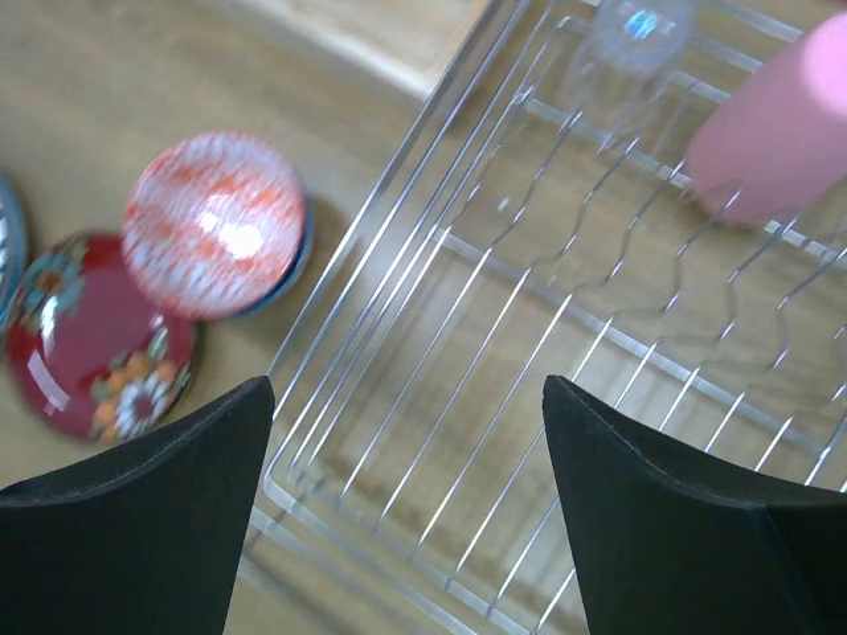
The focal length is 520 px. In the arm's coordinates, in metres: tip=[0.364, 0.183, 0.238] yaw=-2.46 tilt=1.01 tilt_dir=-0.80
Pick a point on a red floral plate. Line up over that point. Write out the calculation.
Red floral plate: at (98, 357)
Spot straight below the gripper: (463, 387)
Error right in the image ≈ -0.278 m
Error up in the image ≈ 0.024 m
Image right, in the arm's axes = (cos(yaw), sin(yaw)) = (cos(-2.46), sin(-2.46)) = (-0.777, -0.630)
Image up, in the arm's axes = (-sin(yaw), cos(yaw)) = (0.630, -0.777)
Move = error right × image right + error up × image up = -0.278 × (-0.777, -0.630) + 0.024 × (0.630, -0.777) = (0.231, 0.156) m
Goal = tip + move = (0.364, 0.183) + (0.231, 0.156) = (0.595, 0.339) m
Distance to move = √(0.231² + 0.156²) = 0.279 m
Already lined up (within 0.02 m)? 0.279 ≥ 0.02, so no
